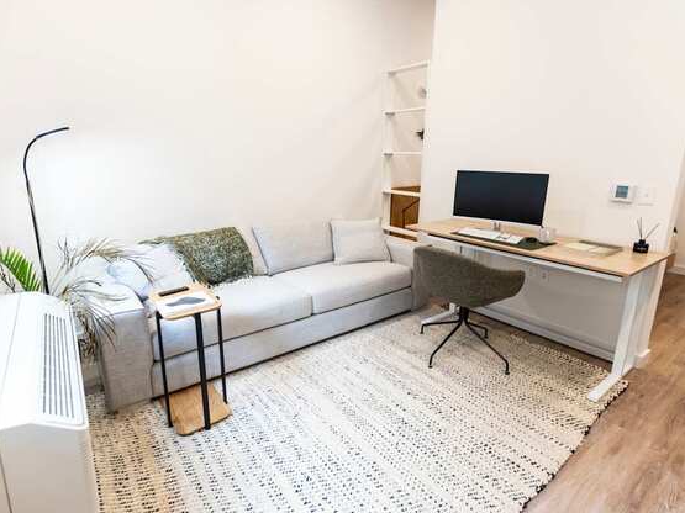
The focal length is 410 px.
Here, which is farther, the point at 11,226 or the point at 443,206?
the point at 443,206

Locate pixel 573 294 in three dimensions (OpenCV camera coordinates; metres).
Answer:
(1.61, 0.26, 2.94)

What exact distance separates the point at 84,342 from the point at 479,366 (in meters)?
2.30

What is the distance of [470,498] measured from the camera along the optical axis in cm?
168

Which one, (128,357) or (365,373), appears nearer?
(128,357)

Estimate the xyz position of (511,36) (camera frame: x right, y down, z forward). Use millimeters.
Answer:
(1189, -1558, 2939)

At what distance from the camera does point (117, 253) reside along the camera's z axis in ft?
7.30

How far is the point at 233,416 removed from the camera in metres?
2.10

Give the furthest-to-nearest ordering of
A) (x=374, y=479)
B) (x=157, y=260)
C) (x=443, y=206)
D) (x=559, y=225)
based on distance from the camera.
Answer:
(x=443, y=206), (x=559, y=225), (x=157, y=260), (x=374, y=479)

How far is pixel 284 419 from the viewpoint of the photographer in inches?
82.3

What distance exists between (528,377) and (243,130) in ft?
8.67

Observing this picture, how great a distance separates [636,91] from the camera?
2465mm

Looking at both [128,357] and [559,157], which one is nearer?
[128,357]

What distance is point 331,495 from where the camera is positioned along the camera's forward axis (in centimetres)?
166

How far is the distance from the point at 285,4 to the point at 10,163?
2.27m

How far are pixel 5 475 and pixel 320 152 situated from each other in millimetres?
3127

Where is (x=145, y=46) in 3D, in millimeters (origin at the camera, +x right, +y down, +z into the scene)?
(-1289, -1371, 2568)

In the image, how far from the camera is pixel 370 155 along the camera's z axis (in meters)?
4.02

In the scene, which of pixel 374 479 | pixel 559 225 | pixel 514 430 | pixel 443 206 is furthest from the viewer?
pixel 443 206

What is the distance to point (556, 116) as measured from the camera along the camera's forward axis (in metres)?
2.80

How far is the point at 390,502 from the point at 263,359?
123 centimetres

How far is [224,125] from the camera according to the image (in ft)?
9.91

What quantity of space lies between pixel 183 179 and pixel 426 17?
298 centimetres
